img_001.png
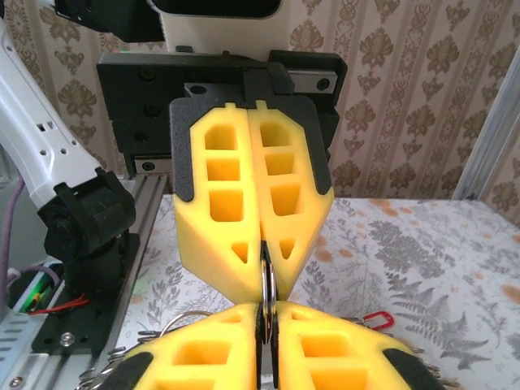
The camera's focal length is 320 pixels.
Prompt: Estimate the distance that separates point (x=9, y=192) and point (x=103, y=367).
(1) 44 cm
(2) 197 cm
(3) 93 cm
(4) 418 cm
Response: 1

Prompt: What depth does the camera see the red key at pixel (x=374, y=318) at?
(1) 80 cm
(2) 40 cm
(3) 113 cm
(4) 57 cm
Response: 2

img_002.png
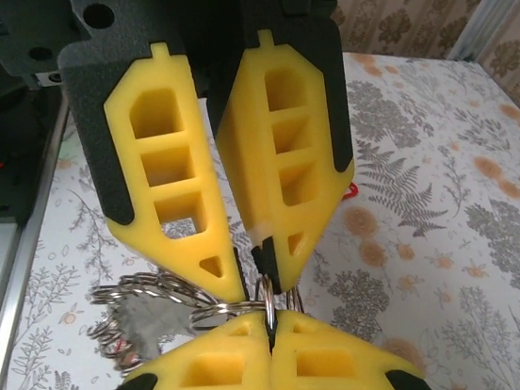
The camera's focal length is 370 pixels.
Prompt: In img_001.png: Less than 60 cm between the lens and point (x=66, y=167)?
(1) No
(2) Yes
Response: 2

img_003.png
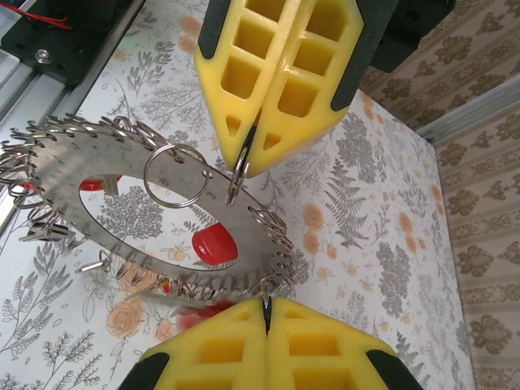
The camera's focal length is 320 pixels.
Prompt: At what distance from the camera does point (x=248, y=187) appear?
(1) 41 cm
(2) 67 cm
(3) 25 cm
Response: 1

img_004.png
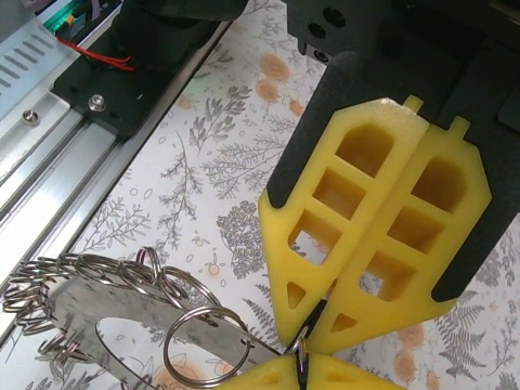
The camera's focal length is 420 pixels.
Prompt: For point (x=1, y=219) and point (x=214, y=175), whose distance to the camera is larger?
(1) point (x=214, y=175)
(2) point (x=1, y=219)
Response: 1

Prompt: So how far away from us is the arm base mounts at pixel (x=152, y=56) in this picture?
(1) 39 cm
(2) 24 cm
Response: 1

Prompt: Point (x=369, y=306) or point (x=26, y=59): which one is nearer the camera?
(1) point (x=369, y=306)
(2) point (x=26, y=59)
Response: 1

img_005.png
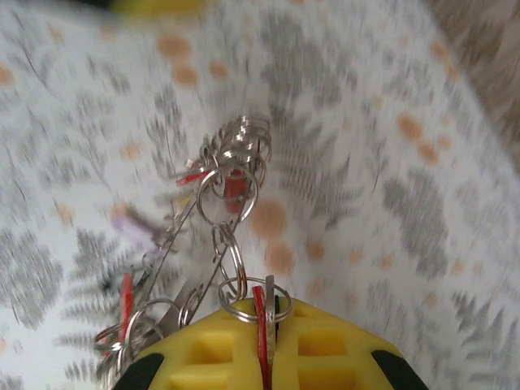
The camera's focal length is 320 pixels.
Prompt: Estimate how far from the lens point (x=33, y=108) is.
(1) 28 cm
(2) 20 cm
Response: 1

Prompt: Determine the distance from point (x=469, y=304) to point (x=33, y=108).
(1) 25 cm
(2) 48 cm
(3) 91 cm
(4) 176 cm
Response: 2

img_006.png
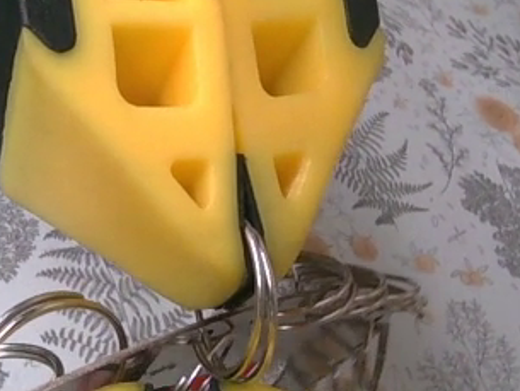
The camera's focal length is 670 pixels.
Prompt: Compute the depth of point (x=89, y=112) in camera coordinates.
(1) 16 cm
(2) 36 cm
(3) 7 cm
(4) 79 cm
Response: 3

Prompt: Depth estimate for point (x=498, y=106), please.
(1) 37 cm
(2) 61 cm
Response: 2

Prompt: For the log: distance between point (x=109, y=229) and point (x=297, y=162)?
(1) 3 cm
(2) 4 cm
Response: 1

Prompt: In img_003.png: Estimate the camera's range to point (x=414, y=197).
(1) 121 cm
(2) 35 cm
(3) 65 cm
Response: 3

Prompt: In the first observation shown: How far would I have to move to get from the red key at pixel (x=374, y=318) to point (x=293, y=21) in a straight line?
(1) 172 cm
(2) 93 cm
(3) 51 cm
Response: 3

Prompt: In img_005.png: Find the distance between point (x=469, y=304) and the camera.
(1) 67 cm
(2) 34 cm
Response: 2

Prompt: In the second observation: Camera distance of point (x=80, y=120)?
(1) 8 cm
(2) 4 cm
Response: 1

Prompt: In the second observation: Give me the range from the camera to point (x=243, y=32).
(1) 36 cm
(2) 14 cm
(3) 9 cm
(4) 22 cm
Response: 3

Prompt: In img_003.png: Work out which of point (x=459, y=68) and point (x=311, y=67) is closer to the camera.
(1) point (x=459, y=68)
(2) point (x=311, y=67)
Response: 2

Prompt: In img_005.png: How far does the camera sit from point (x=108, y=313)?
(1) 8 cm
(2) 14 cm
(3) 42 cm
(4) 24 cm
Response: 4

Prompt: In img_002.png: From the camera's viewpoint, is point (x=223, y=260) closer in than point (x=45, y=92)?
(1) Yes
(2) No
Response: 1

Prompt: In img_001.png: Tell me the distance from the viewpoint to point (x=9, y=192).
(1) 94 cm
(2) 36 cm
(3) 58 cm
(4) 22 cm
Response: 3

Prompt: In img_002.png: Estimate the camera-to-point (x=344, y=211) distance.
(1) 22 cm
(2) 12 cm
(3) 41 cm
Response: 3

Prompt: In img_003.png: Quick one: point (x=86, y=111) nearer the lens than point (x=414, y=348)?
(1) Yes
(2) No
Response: 1

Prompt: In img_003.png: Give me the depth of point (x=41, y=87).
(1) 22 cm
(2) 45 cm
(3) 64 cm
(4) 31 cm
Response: 4

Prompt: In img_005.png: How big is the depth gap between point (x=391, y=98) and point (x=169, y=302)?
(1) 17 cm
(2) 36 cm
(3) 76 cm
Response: 1

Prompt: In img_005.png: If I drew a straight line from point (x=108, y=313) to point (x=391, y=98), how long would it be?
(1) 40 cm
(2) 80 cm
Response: 1

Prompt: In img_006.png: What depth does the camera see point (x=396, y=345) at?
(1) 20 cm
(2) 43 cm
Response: 2

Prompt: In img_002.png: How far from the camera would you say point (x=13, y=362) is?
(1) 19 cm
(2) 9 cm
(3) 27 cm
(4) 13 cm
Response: 3

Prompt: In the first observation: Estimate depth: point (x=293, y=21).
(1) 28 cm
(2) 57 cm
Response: 2

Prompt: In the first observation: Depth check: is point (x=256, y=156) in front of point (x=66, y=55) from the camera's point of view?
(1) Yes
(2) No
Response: 1

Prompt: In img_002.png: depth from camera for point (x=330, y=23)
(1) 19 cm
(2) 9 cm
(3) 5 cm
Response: 2

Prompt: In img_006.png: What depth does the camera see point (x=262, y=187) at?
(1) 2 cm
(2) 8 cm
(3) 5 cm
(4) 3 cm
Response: 2

